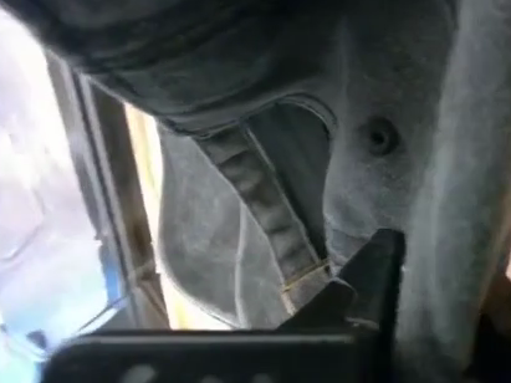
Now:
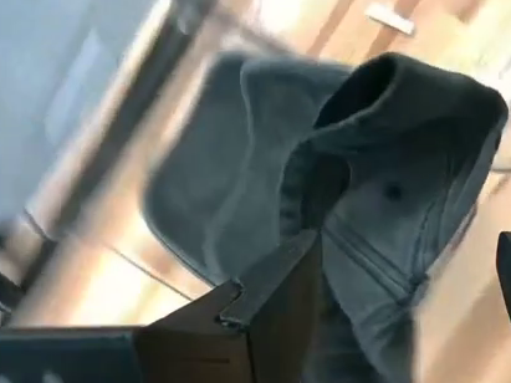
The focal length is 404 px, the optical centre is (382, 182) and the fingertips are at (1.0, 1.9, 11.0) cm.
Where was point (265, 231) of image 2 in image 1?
[270, 265]
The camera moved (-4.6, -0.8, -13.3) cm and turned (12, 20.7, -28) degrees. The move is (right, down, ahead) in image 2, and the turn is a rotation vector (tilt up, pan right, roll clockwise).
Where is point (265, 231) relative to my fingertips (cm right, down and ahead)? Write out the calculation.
In image 1: (270, 265)
Lens distortion: small
With the camera's turn undone = (270, 265) rotated by (-12, -20.7, 28) degrees = (19, 260)
Disparity in x = 19 − 265 = -246 px
Pixels from centre = 19 − 382 = -363 px
Depth = (focal length × move right − pixels from centre × move ahead) ÷ disparity = (404 × (-4.6) − (-363) × (-13.3)) ÷ (-246) = (-1858.4 − 4827.9) ÷ (-246) = -6686.3 ÷ (-246) = 27.2 cm
Right of the camera = (x − centre x) × depth ÷ focal length = (265 − 382) × 27.2 ÷ 404 = -7.9 cm
Down from the camera = (y − centre y) × depth ÷ focal length = (231 − 182) × 27.2 ÷ 404 = 3.3 cm
From the fingertips = (right, down, depth) − fingertips = (-7.9, 3.3, 27.2) − (1.0, 1.9, 11.0) = (-8.9, 1.4, 16.2) cm
If I closed now, would that point be between the fingertips? no
